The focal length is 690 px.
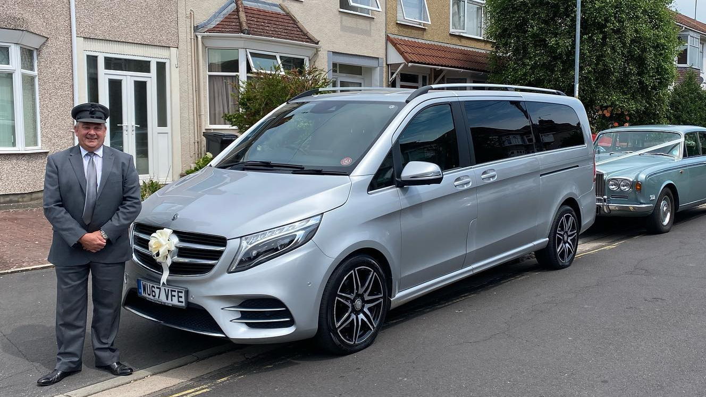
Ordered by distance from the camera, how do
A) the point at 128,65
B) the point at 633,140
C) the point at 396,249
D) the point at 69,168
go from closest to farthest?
1. the point at 69,168
2. the point at 396,249
3. the point at 633,140
4. the point at 128,65

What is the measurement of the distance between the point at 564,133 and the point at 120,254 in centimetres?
519

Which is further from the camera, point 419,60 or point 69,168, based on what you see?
point 419,60

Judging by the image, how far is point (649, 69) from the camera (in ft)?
67.2

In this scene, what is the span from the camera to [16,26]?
1202cm

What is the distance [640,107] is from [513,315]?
16.8 m

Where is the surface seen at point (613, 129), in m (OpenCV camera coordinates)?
(4.59, -1.21, 12.09)

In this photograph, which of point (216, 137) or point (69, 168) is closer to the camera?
point (69, 168)

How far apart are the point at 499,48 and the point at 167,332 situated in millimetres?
18736

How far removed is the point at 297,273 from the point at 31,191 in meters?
9.77

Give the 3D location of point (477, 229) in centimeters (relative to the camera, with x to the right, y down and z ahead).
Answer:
(113, 28, 620)

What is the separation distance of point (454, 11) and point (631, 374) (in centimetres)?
1976

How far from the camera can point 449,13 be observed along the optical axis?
22391mm

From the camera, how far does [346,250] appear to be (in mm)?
4785

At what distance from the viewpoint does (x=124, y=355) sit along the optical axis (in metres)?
5.07

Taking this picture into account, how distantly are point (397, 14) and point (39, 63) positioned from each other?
1095cm

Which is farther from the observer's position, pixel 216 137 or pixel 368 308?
pixel 216 137

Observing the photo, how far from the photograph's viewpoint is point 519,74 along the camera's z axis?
21.1 metres

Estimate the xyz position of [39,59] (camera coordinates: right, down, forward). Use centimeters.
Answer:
(-580, -258, 1270)

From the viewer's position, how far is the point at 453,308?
6.25 metres

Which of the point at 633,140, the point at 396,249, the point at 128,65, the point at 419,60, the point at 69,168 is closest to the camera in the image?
the point at 69,168

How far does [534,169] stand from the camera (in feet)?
23.0

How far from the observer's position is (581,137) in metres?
8.12
